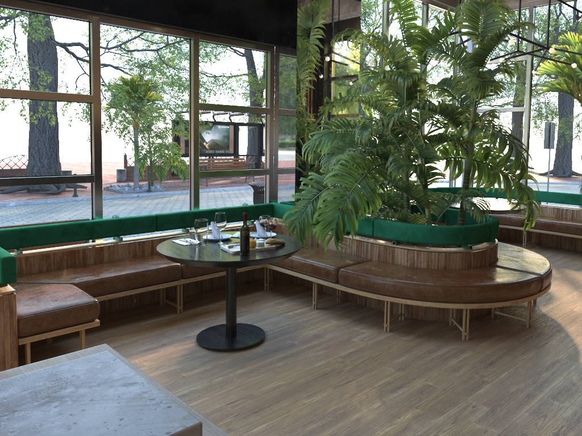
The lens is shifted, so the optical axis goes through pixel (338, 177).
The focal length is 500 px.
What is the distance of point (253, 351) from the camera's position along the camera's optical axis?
373cm

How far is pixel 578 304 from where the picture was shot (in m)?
4.99

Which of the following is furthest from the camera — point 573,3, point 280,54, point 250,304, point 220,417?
point 573,3

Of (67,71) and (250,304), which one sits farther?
(250,304)

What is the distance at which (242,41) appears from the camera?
545 centimetres

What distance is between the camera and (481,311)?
4570 millimetres

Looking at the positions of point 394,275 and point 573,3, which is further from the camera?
point 573,3

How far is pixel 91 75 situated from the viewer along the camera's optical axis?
173 inches

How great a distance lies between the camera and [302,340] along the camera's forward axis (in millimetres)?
3961

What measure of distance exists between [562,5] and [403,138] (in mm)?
4289

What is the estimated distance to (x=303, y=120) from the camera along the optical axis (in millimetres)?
5648

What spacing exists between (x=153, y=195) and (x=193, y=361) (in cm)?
193

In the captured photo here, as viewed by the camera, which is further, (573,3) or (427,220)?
(573,3)

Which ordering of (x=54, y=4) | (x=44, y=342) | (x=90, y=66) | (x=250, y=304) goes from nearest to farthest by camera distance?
(x=44, y=342) → (x=54, y=4) → (x=90, y=66) → (x=250, y=304)

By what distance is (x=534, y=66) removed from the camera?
798 centimetres

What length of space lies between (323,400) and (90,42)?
3.53 meters

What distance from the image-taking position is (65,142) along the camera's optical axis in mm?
4313

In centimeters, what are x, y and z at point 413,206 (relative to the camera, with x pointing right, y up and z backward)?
(86, -34, -583)

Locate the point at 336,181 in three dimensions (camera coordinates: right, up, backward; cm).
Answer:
(-3, -3, -472)

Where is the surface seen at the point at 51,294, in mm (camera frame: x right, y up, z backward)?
(-1985, -810, -3483)

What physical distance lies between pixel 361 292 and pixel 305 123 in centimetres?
223

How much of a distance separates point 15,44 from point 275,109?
2592 mm

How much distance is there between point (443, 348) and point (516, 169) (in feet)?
5.70
